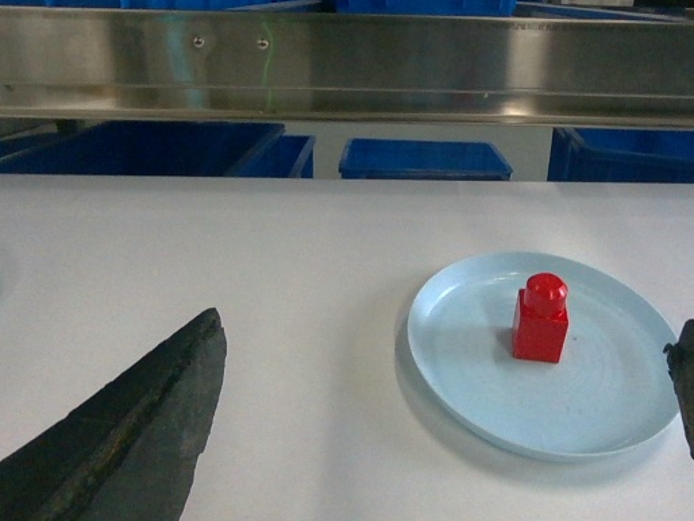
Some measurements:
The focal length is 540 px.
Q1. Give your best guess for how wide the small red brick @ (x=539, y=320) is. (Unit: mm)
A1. around 33 millimetres

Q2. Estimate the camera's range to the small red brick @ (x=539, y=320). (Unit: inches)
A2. around 13.6 inches

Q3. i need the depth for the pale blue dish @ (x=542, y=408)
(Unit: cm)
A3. around 33.1 centimetres

